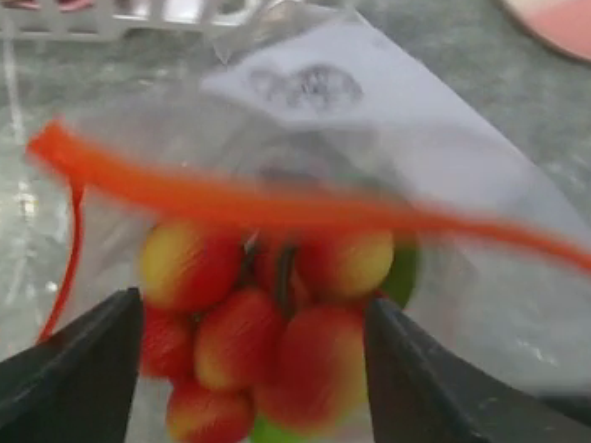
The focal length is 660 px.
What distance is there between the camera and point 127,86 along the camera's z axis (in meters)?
0.359

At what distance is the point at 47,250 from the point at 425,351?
0.279m

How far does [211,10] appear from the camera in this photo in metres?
0.285

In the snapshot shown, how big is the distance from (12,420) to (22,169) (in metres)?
0.289

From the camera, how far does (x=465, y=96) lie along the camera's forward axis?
1.361 feet

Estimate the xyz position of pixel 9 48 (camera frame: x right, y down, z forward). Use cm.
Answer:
(-15.1, -9.1, 34.3)

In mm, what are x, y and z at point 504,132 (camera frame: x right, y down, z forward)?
(132, -57, 421)

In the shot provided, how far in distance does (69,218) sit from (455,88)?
243mm

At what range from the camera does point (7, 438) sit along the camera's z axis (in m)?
0.077

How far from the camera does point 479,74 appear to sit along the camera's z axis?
418 mm

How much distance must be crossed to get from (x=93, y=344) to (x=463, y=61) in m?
0.356

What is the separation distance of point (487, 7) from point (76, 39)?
0.832 ft

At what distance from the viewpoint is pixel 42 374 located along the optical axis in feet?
0.309

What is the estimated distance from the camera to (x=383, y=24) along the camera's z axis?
40.2 centimetres

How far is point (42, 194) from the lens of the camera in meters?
0.343

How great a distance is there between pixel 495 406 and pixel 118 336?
7.4 cm

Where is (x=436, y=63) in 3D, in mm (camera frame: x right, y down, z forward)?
(87, -98, 411)

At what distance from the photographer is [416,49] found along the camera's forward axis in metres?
0.407
